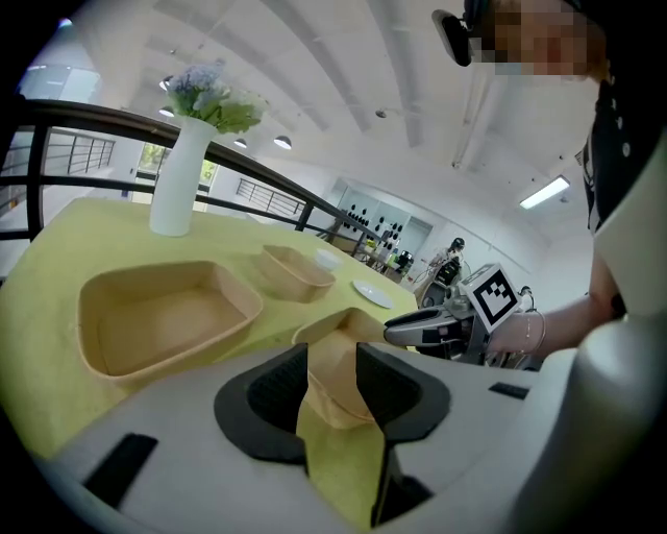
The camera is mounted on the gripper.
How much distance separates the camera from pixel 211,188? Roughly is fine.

around 4.4 m

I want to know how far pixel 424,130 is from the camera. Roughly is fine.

around 2.5 m

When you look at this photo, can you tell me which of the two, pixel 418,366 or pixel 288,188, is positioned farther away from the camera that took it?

pixel 288,188

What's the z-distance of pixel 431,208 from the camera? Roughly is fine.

around 3.2 m

